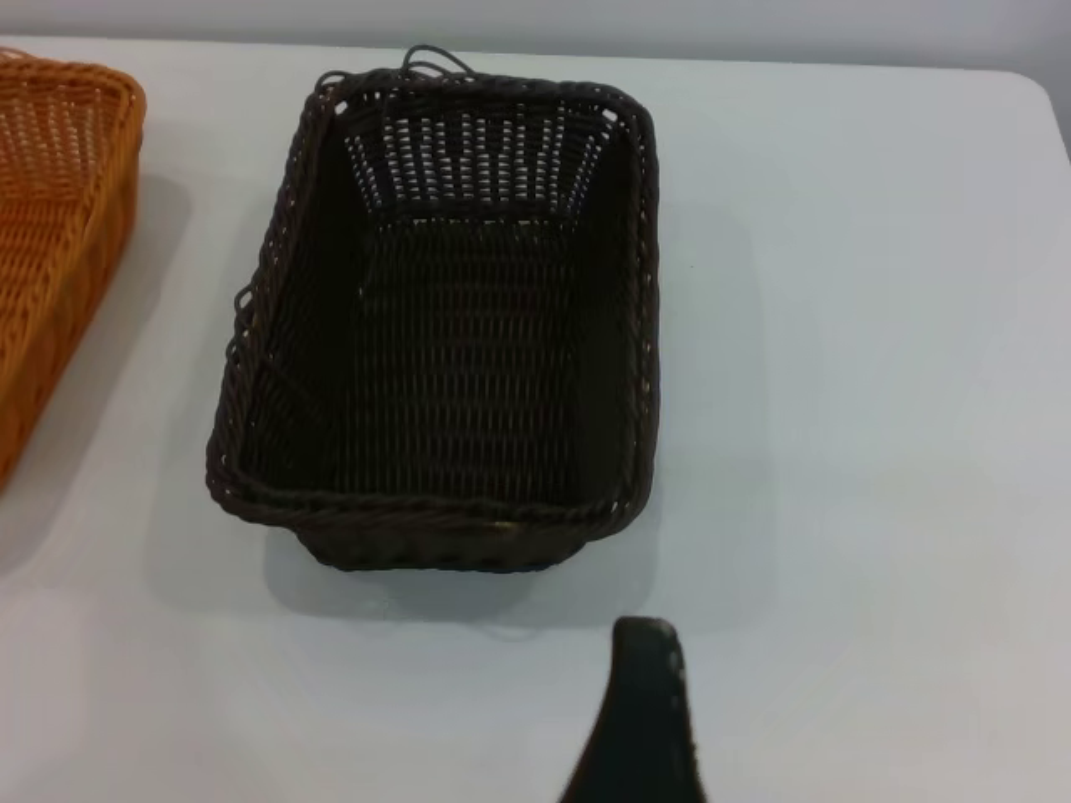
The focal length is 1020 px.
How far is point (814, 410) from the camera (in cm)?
56.8
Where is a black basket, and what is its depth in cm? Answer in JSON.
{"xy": [445, 320], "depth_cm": 60.7}
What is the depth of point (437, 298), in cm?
61.7
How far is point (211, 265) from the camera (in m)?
0.652
